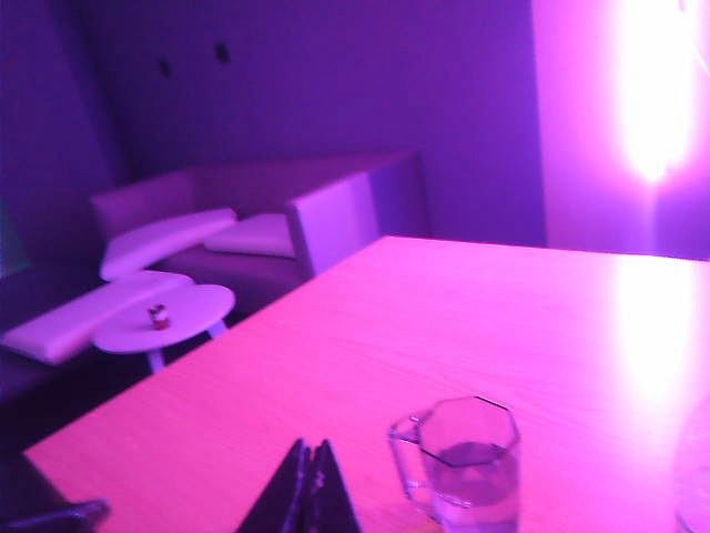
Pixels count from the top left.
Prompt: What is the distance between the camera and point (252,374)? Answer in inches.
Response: Around 29in

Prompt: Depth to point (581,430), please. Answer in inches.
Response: Around 20in

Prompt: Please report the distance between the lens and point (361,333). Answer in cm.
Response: Around 78cm

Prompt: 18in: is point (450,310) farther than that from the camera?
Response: Yes

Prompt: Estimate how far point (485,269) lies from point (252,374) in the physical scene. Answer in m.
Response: Around 0.45m

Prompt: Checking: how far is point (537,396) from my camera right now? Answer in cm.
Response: Around 57cm

